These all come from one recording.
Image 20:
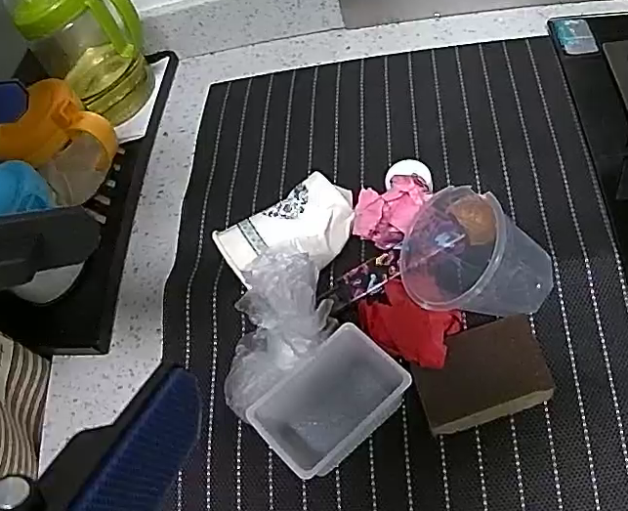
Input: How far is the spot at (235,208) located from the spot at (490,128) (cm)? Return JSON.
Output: {"estimate_cm": 19.8}
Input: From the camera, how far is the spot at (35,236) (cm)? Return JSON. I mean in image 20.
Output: {"estimate_cm": 15.7}
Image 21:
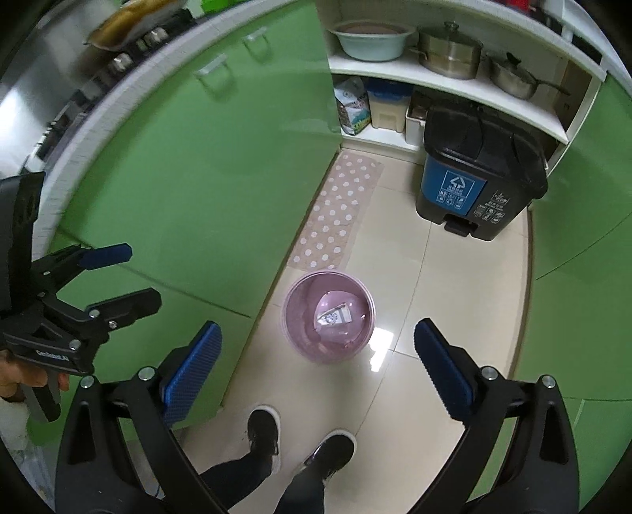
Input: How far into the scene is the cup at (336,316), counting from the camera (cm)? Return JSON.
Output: {"estimate_cm": 69.0}
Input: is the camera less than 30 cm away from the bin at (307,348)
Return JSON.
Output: {"estimate": false}
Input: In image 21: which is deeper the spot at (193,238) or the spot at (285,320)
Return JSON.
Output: {"estimate": "spot at (285,320)"}
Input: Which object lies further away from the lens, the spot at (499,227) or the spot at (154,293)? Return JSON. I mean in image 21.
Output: {"estimate": "spot at (499,227)"}
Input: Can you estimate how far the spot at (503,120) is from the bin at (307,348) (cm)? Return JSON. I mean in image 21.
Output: {"estimate_cm": 94.4}
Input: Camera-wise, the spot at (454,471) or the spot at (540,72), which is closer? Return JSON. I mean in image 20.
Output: {"estimate": "spot at (454,471)"}
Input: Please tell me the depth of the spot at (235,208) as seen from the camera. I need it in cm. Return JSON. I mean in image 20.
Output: {"estimate_cm": 44.5}
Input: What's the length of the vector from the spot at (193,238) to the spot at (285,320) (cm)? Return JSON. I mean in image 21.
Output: {"estimate_cm": 27.4}
